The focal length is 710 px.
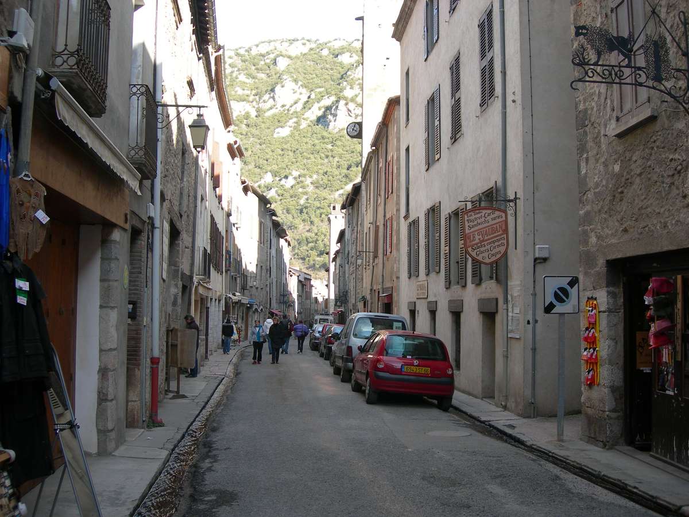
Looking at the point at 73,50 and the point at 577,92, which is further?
the point at 577,92

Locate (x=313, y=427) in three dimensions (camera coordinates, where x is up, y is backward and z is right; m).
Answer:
(-2.60, -10.96, -0.48)

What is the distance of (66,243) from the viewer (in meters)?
8.18

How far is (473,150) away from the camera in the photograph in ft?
53.9

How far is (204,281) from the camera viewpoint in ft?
82.5

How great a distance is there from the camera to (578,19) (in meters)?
10.2

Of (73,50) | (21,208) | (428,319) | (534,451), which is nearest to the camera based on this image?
(21,208)

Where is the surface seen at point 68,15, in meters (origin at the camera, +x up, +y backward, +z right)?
(2.14, -6.28, -2.43)

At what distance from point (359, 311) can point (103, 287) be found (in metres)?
35.6

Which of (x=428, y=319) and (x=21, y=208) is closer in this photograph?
(x=21, y=208)

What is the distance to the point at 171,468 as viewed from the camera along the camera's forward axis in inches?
320

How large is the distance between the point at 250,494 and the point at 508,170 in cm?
907

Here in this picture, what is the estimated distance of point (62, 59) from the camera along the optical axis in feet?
20.3

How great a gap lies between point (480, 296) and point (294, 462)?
27.1ft

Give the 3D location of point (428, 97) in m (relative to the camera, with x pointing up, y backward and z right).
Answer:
(4.96, -21.97, 2.59)

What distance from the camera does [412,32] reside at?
83.8 feet

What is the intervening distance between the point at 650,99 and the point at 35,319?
692cm

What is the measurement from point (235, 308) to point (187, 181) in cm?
2566

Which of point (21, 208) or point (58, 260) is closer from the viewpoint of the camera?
point (21, 208)

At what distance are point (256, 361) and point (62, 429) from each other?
2173 cm

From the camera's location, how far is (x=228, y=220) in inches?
1478

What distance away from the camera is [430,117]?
854 inches

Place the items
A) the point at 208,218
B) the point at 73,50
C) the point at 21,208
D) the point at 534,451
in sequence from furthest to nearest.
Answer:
1. the point at 208,218
2. the point at 534,451
3. the point at 73,50
4. the point at 21,208
